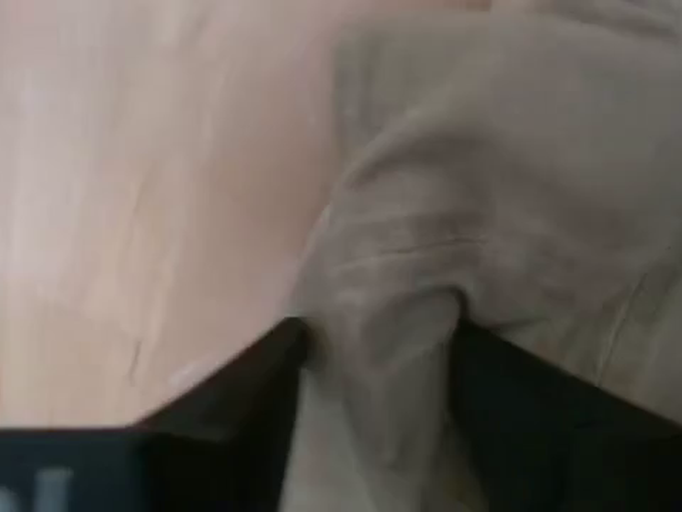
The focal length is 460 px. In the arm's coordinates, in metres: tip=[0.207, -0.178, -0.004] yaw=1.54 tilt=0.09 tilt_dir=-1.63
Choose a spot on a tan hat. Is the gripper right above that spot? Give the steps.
Tan hat: at (557, 187)
Where the gripper would land: (376, 341)
Offset right in the image ~ 0.034 m
Offset up in the image ~ 0.039 m
Image right, in the arm's axes = (cos(yaw), sin(yaw)) = (cos(1.54), sin(1.54)) = (0.031, 1.000)
Image up, in the arm's axes = (-sin(yaw), cos(yaw)) = (-1.000, 0.031)
Move = offset right * image right + offset up * image up = 0.034 * (0.031, 1.000) + 0.039 * (-1.000, 0.031) = (-0.038, 0.035) m
New position = tip + move = (0.207, -0.178) + (-0.038, 0.035) = (0.169, -0.143) m
Length of the move = sqrt((-0.038)**2 + 0.035**2) = 0.052 m
Lined up (within 0.02 m)? 0.052 >= 0.02, so no
